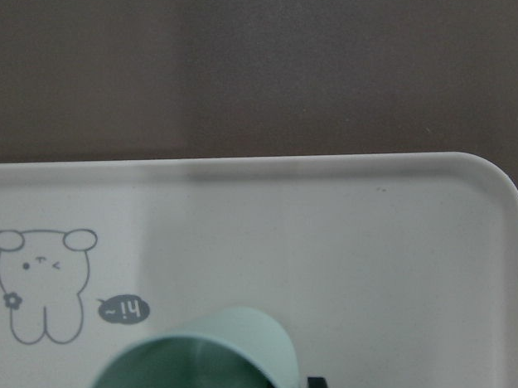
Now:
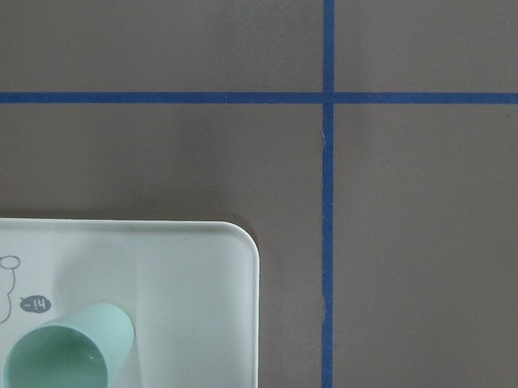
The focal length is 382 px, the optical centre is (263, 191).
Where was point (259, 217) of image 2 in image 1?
[508, 146]
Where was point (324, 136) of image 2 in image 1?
out of view
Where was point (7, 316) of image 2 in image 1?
[78, 331]
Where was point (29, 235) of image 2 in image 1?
[111, 192]
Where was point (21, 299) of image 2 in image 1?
[101, 302]
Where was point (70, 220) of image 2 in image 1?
[179, 163]
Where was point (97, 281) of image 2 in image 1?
[226, 268]
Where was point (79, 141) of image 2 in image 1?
[188, 32]
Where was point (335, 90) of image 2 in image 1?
out of view
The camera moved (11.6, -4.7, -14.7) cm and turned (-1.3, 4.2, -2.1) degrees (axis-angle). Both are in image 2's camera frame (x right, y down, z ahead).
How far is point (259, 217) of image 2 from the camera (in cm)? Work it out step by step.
Same point in image 1: (508, 146)
Lens distortion: small
Corrected for the turn = (508, 146) rotated by (1.3, -4.2, 2.1) degrees = (472, 147)
Parallax in x = 472 − 259 = 213 px
Pixels from centre = 472 − 263 = 209 px
Depth = (focal length × move right − pixels from centre × move ahead) / parallax = (382 × 11.6 − 209 × (-14.7)) / 213 = (4431.2 − (-3072.3)) / 213 = 7503.5 / 213 = 35.2 cm
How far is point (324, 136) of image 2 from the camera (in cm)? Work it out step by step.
Same point in image 1: out of view, so can't triangulate
Depth by eye ≈ 35.0 cm
